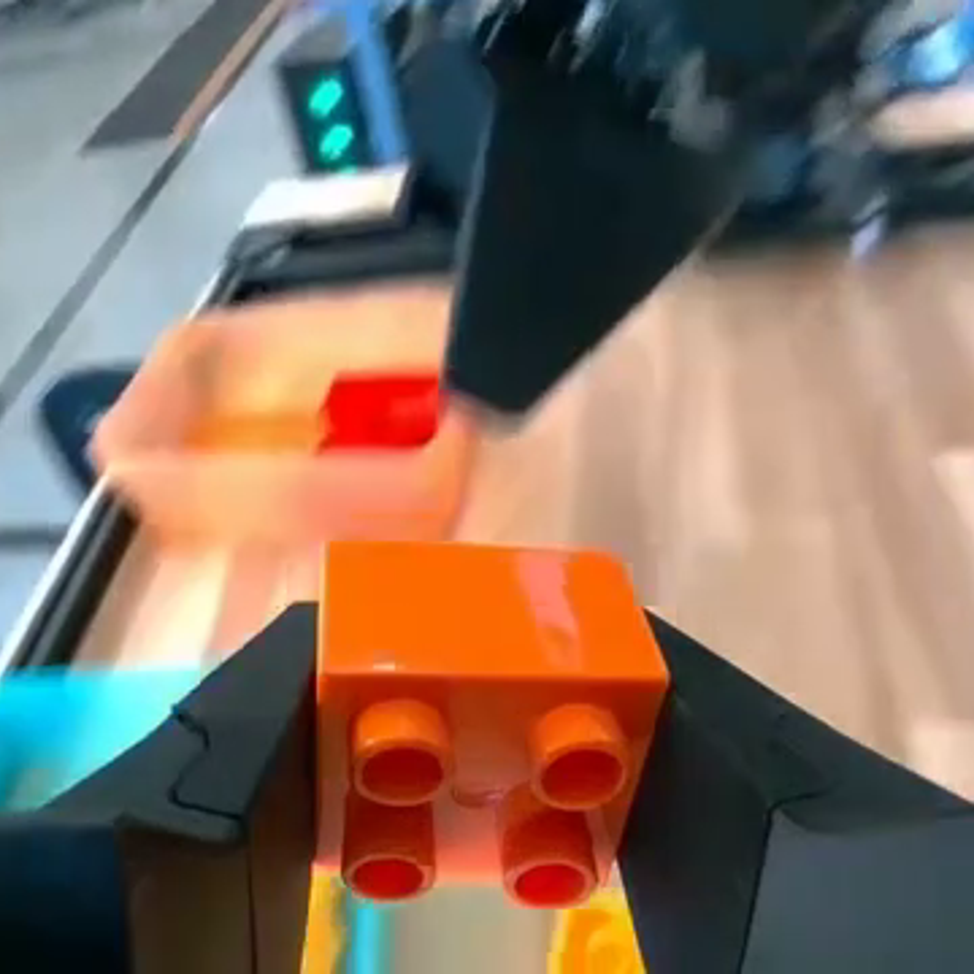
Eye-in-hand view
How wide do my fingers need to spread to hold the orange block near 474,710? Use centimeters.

3.1

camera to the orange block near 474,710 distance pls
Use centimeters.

8.1

